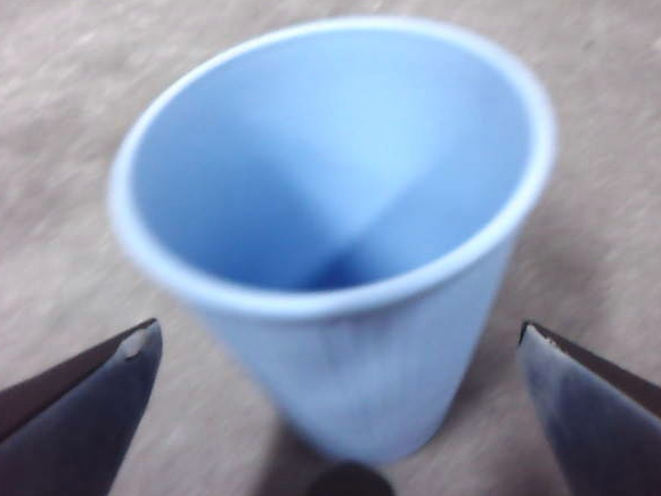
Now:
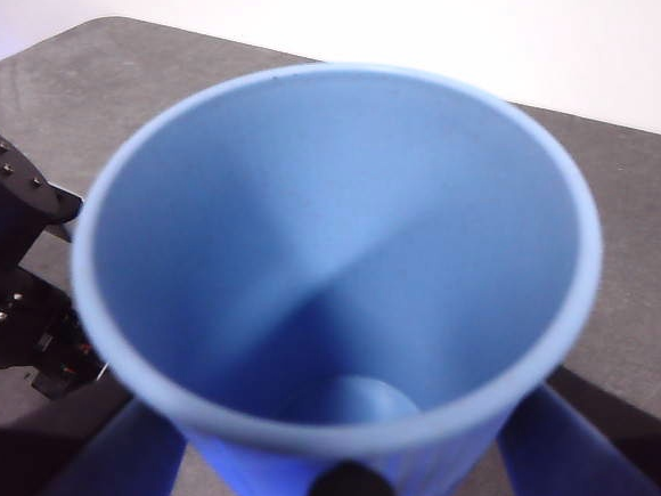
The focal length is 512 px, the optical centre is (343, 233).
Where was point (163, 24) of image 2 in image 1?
out of view
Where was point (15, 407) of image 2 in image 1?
out of view
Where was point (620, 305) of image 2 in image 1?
out of view
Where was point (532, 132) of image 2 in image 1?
moved
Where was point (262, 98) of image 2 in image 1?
moved
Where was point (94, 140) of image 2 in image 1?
out of view
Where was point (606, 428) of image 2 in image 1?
on the gripper
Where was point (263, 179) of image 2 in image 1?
moved
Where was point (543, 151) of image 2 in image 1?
moved
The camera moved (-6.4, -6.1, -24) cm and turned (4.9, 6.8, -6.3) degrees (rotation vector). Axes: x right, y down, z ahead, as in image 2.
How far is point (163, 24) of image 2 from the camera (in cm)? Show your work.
In image 1: out of view, so can't triangulate
Estimated depth ≈ 90.6 cm
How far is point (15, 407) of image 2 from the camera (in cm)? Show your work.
In image 1: out of view, so can't triangulate
Estimated depth ≈ 38.9 cm
